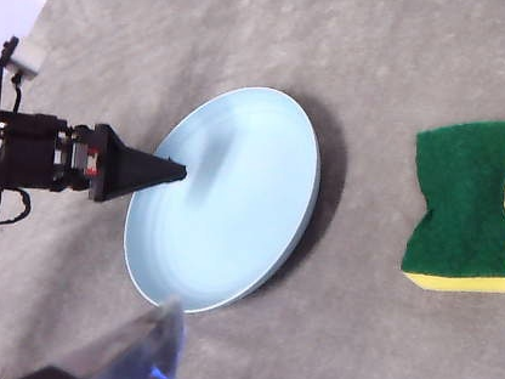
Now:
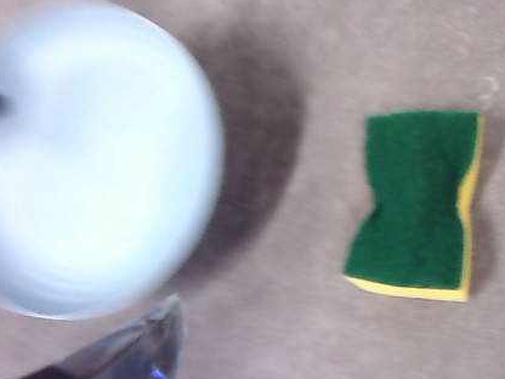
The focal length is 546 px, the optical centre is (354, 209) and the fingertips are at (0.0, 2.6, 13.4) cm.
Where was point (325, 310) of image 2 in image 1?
[387, 310]
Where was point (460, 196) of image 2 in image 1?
out of view
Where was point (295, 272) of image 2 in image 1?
[357, 278]
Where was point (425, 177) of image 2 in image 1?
[472, 180]
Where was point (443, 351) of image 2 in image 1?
[499, 341]
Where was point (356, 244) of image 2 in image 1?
[411, 243]
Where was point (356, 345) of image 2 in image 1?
[416, 340]
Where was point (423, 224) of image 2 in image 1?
[472, 220]
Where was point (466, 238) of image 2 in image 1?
out of view
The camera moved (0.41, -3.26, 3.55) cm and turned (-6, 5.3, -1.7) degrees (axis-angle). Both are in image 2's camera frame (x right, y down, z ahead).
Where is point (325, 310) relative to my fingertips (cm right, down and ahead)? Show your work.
Match in image 1: (387, 310)
Lens distortion: small
Without the rotation = (387, 310) rotated by (6, -5.3, 1.7) degrees = (334, 252)
Disparity in y = 252 - 310 = -58 px
Pixels from centre = 252 - 209 = 43 px
Depth = (focal length * move down - pixels from centre * move ahead) / disparity = (546 * (-3.26) - 43 * 3.55) / (-58) = (-1779.96 - 152.65) / (-58) = -1932.61 / (-58) = 33.3 cm
Right of the camera = (x - centre x) * depth / focal length = (325 - 354) * 33.3 / 546 = -1.8 cm
Down from the camera = (y - centre y) * depth / focal length = (310 - 209) * 33.3 / 546 = 6.2 cm
Offset = (right, down, depth) - fingertips = (-1.8, 6.2, 33.3) - (0.0, 2.6, 13.4) = (-1.8, 3.6, 19.9) cm
Between the fingers? no
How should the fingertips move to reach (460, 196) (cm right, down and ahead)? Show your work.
Match in image 1: out of view, so can't triangulate
Depth: about 29.9 cm
Right of the camera = (x - centre x) * depth / focal length = (460 - 354) * 29.9 / 546 = 5.8 cm
Down from the camera = (y - centre y) * depth / focal length = (196 - 209) * 29.9 / 546 = -0.7 cm
Offset = (right, down, depth) - fingertips = (5.8, -0.7, 29.9) - (0.0, 2.6, 13.4) = (5.8, -3.3, 16.5) cm
Between the fingers? no
